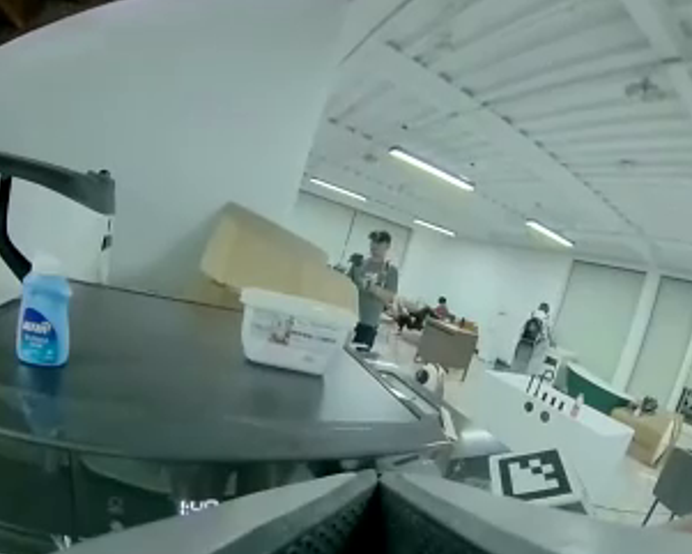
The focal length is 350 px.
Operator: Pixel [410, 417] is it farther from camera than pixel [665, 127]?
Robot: no
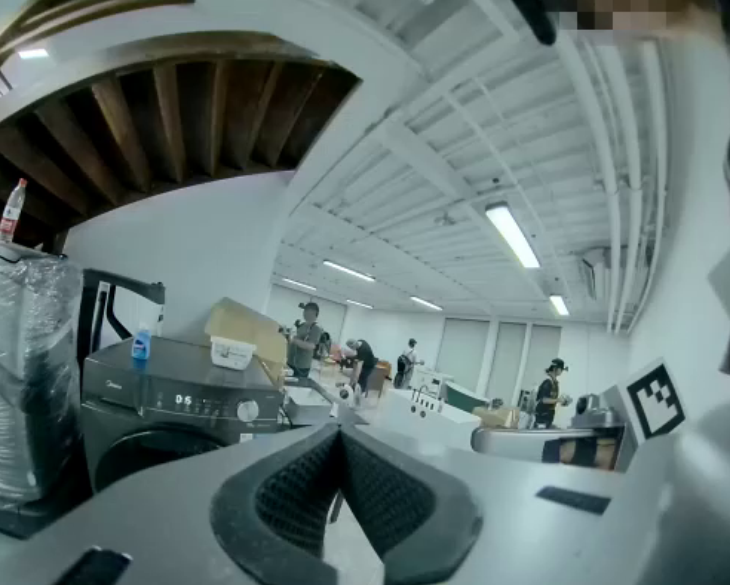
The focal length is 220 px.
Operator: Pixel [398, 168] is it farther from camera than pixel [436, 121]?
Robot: yes
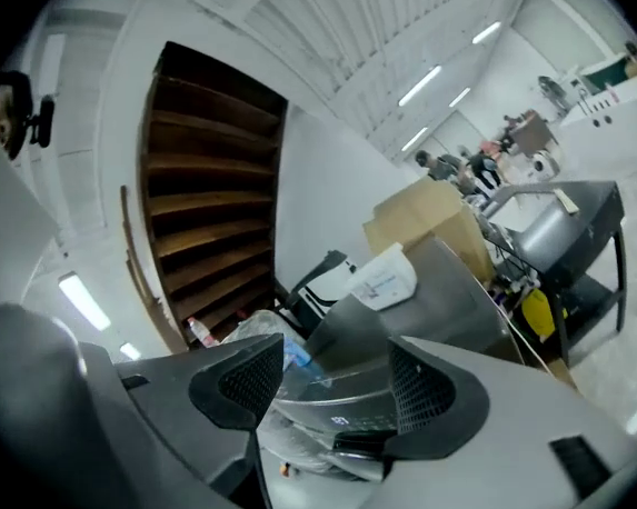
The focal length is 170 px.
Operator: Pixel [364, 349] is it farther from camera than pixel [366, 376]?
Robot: yes
